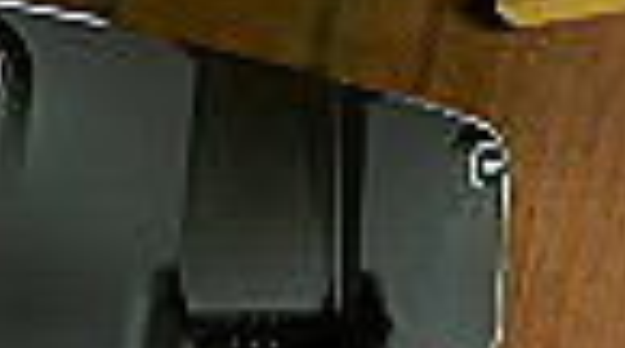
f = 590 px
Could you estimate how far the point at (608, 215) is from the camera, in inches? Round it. ~54 inches
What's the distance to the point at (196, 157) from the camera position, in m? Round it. ~0.50 meters
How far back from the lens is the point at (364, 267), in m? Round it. ~0.59 meters
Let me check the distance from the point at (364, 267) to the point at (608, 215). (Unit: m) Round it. ~1.03 meters
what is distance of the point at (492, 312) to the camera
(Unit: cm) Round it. ~71 centimeters
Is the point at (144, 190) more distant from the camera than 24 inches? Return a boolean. false
